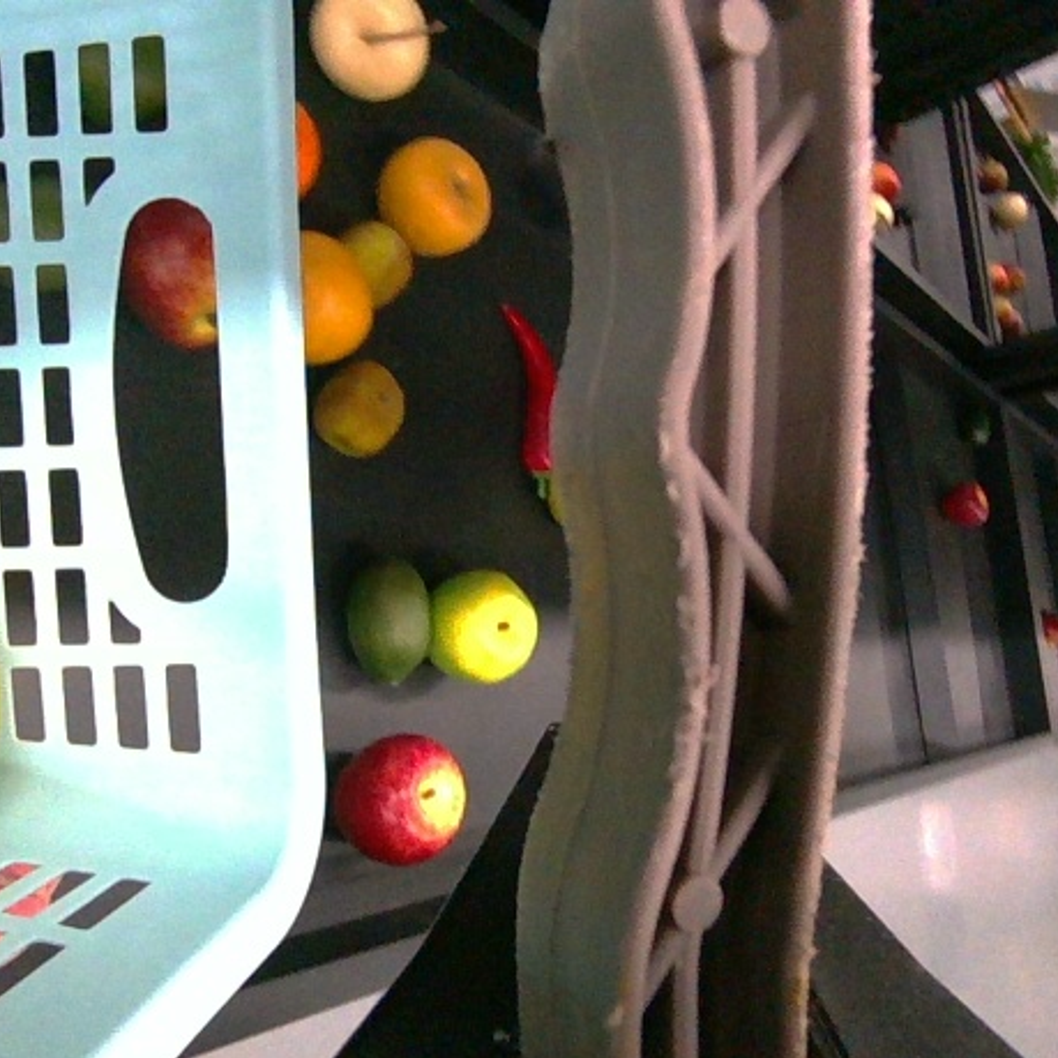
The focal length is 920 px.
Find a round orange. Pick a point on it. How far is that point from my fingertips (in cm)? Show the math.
Where the fingertips would meet: at (622, 755), depth ≈ 10.2 cm
Round orange: at (337, 293), depth ≈ 53.9 cm
Ahead = object depth - fingertip depth = 53.9 - 10.2 = 43.7 cm
Right of the fingertips ≈ -12.9 cm
Down from the fingertips ≈ -17.9 cm
Straight-line distance = √(ahead² + right² + down²) = √(43.7² + (-12.9)² + (-17.9)²) = 49.0 cm
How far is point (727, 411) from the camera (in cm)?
6.7
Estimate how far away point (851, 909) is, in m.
0.074
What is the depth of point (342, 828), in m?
0.510
